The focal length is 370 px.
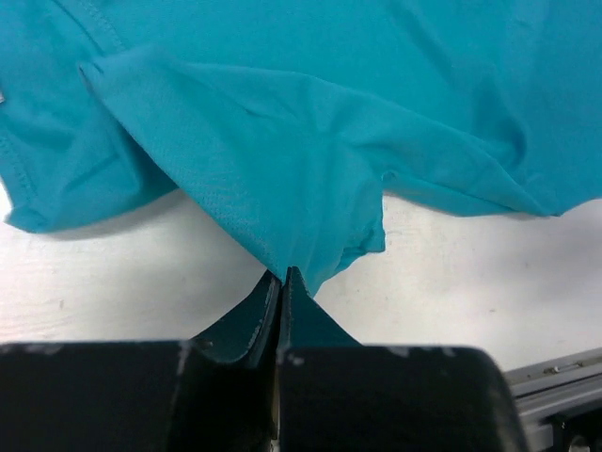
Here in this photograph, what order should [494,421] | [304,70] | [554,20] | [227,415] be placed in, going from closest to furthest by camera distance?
[494,421]
[227,415]
[304,70]
[554,20]

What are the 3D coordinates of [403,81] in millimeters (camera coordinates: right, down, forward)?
(79, -113, 279)

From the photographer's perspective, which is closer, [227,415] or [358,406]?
[358,406]

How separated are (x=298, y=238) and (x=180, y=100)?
0.334ft

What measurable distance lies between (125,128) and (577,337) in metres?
0.425

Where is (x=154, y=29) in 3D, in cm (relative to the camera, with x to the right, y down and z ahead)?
(-8.5, -11.8, 21.5)

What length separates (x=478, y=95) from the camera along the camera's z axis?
305 millimetres

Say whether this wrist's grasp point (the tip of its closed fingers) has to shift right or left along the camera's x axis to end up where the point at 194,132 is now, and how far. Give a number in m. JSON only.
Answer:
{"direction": "left", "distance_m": 0.051}

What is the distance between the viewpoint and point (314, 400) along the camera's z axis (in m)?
0.030

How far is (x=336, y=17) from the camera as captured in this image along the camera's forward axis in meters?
0.258

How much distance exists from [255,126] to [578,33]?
34.5cm

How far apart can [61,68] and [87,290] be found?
122mm

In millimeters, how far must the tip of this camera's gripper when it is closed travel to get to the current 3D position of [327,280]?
115

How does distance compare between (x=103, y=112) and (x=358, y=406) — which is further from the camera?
(x=103, y=112)

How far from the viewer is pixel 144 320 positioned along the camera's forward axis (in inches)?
8.53

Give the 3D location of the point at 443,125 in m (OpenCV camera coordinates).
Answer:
(0.105, -0.076, 0.267)

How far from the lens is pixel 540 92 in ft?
1.093

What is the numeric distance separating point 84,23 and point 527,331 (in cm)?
40.6

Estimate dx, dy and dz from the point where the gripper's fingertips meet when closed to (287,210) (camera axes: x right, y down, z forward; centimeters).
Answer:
(-0.2, -2.9, 7.5)

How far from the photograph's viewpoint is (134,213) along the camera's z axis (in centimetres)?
21.5

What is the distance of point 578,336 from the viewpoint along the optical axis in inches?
14.02

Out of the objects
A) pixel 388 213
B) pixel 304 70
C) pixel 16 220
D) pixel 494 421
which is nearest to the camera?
pixel 494 421

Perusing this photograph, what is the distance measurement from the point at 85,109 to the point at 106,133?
0.063 feet

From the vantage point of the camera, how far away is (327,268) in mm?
243

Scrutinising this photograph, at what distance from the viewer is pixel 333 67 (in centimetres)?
25.7

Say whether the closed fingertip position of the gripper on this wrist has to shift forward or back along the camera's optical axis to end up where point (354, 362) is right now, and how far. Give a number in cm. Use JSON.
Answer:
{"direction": "back", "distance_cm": 11.8}

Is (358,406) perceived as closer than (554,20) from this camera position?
Yes
